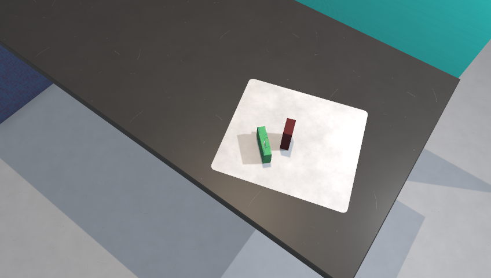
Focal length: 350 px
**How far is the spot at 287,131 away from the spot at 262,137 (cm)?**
5.2

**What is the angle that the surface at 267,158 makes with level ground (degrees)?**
90

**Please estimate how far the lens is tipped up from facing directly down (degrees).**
30

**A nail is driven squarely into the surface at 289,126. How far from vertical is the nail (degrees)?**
0

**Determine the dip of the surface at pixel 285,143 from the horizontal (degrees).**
90

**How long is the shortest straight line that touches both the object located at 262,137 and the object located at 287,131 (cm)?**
2.5

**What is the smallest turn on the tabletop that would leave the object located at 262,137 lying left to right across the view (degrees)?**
80

